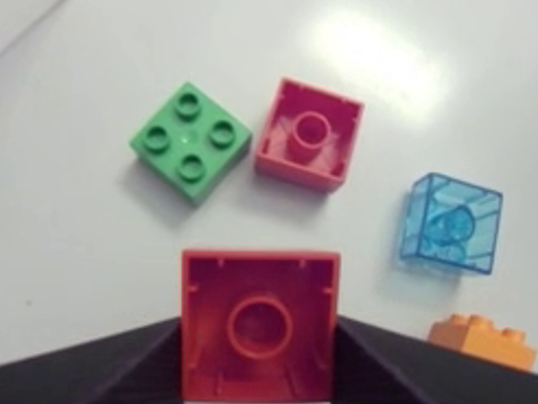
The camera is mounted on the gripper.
Question: If a visual-servo error is the orange brick near 482,341's pixel position minus the green brick near 191,136's, does the x part of that error point right or left?
Answer: right

Question: For someone facing the camera, would it be right to tell them the orange brick near 482,341 is on their right compared to the red brick near 261,326?
Answer: no

Question: Suppose the gripper picks items starting from the bottom of the frame and working up. Which of the orange brick near 482,341 or the green brick near 191,136 does it pick first?
Answer: the orange brick

